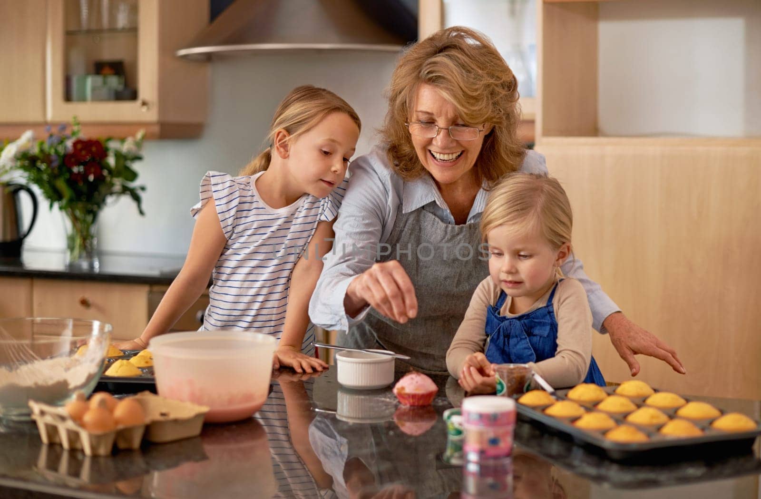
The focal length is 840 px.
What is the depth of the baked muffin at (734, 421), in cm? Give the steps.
Opposite edges: (711, 424), (757, 424)
Real span ≈ 5.5 cm
Apparent span = 757 − 711 = 46 px
Distance = focal length × real span ÷ apparent span = 840 × 5.5 ÷ 46 = 100.4 cm
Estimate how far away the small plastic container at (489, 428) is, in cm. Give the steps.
Opposite edges: (488, 395), (488, 458)
Real span ≈ 6.8 cm
Apparent span = 458 − 395 = 63 px
Distance = focal length × real span ÷ apparent span = 840 × 6.8 ÷ 63 = 90.7 cm
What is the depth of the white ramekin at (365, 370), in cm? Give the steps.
Opposite edges: (336, 369), (394, 371)
Real span ≈ 9.2 cm
Apparent span = √((394 − 336)² + (371 − 369)²) = 58 px
Distance = focal length × real span ÷ apparent span = 840 × 9.2 ÷ 58 = 133.2 cm
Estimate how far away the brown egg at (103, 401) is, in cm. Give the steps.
Opposite edges: (90, 397), (116, 404)
Real span ≈ 3.3 cm
Apparent span = √((116 − 90)² + (404 − 397)²) = 27 px
Distance = focal length × real span ÷ apparent span = 840 × 3.3 ÷ 27 = 102.7 cm
